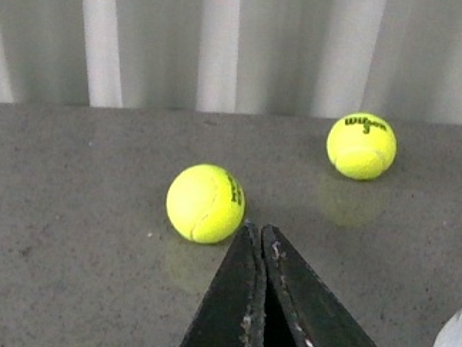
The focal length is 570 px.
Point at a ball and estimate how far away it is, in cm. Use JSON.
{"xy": [206, 199], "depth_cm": 47.3}
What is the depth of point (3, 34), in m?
0.65
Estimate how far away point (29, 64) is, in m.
0.69
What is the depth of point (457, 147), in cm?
67.4
